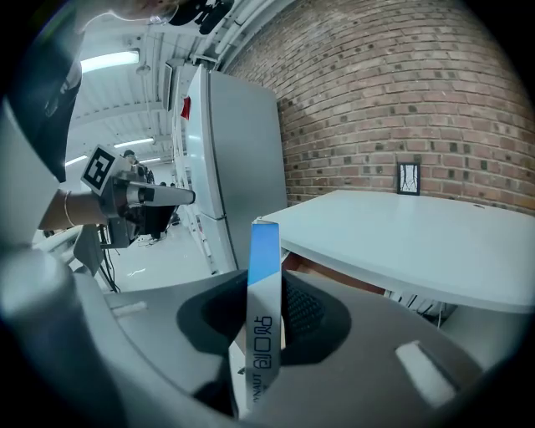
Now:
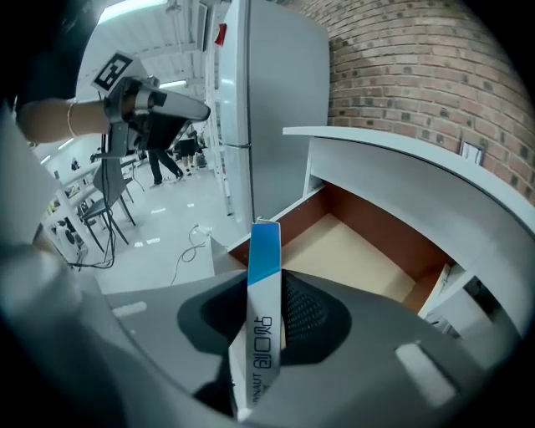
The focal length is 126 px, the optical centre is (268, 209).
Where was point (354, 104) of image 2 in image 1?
[304, 159]
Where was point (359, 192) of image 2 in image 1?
[313, 258]
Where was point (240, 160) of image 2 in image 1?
[219, 229]
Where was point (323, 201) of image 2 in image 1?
[294, 259]
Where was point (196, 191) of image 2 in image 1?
[175, 251]
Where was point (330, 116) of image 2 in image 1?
[286, 171]
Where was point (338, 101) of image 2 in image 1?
[291, 157]
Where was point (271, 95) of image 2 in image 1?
[236, 169]
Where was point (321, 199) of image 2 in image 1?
[292, 258]
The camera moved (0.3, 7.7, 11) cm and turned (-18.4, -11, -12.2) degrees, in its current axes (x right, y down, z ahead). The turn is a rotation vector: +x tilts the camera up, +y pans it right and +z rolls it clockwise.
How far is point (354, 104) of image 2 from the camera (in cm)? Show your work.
Same point in image 1: (304, 159)
Lens distortion: too large to triangulate
Depth by eye ≈ 50.2 cm
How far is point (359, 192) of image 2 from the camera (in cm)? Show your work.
Same point in image 1: (313, 258)
Lens distortion: too large to triangulate
Depth by eye ≈ 16.6 cm
